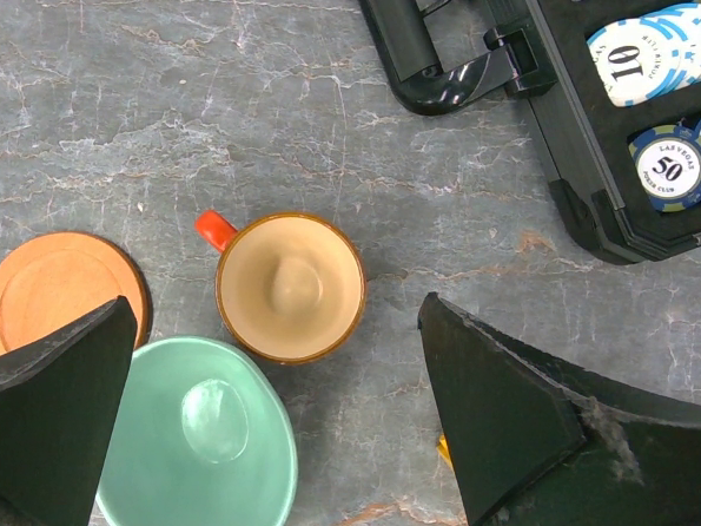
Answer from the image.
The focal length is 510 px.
(1) Could you check whether the teal cup near 198,477 is right or left of the gripper in this image?
Solution: Left
(2) Would the brown cup near 289,282 remain out of reach after the fingertips travel 13 centimetres straight toward it? Answer yes or no.
Solution: No
(3) In this photo, would you say the teal cup near 198,477 is down or up from the brown cup near 289,282?
Solution: Down
